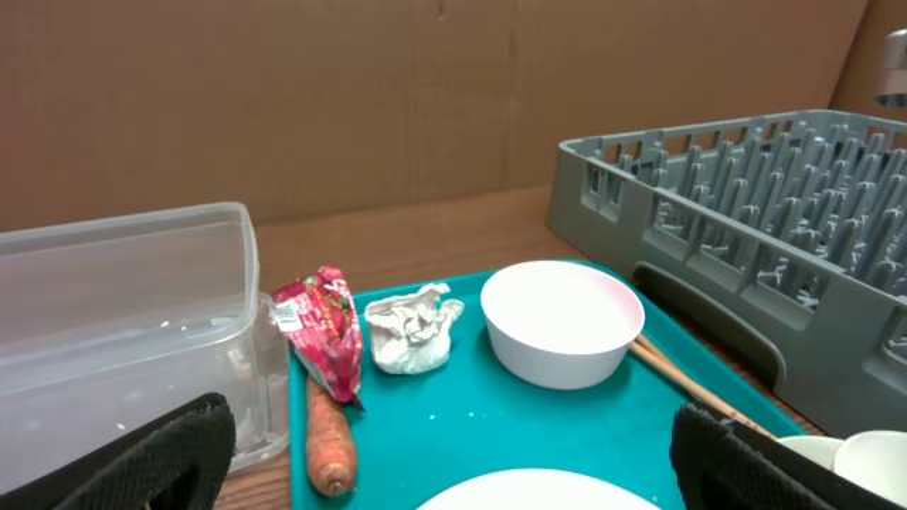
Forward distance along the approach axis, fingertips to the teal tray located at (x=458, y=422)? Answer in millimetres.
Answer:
155 mm.
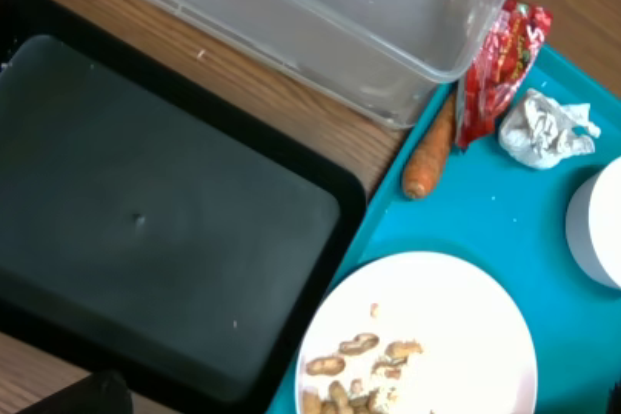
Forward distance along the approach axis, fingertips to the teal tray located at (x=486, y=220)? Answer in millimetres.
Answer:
301 mm.
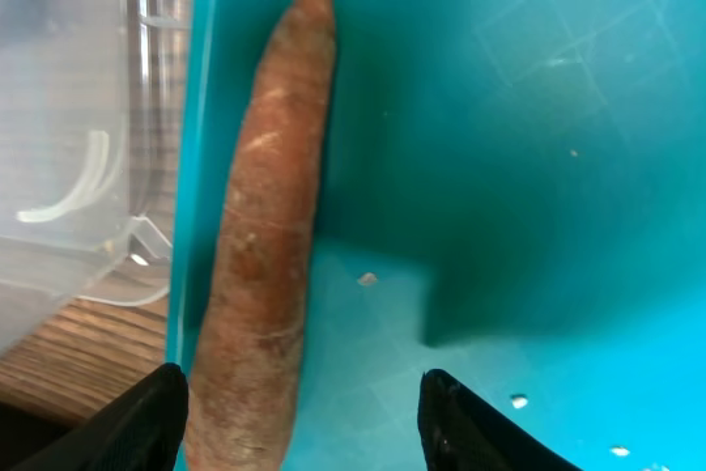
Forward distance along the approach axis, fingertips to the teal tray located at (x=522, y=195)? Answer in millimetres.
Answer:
16 mm.
